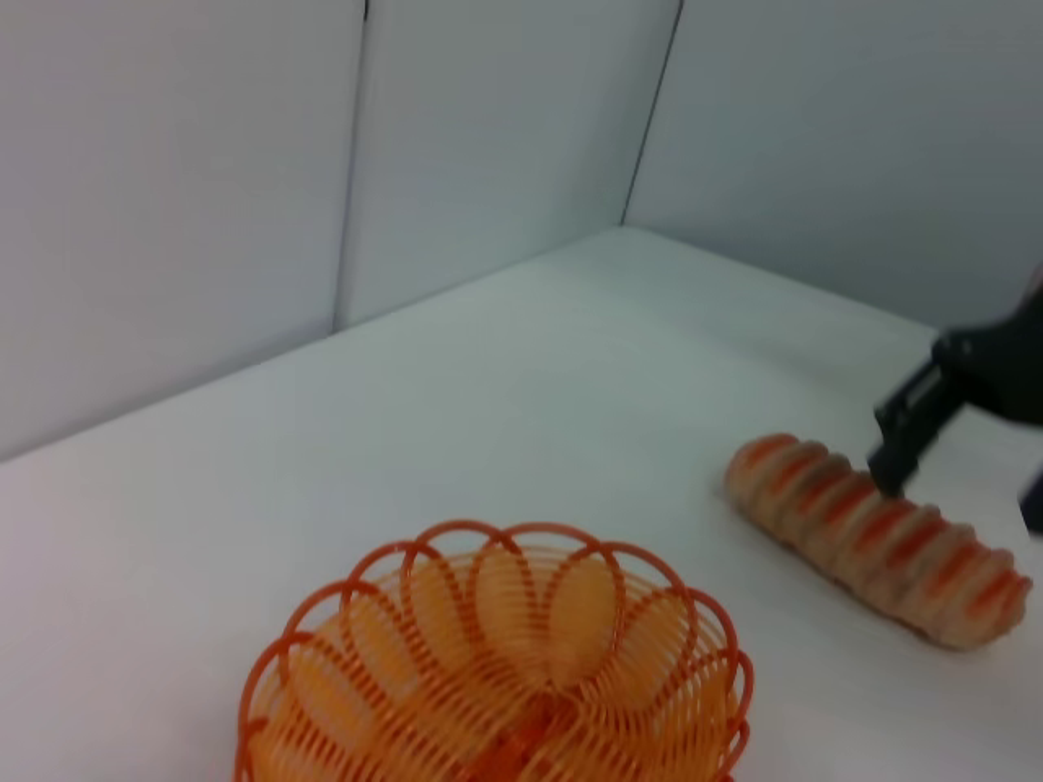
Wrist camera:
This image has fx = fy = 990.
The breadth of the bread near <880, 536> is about 4.7 cm.
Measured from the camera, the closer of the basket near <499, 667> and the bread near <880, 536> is the basket.
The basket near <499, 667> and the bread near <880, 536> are 18.2 cm apart.
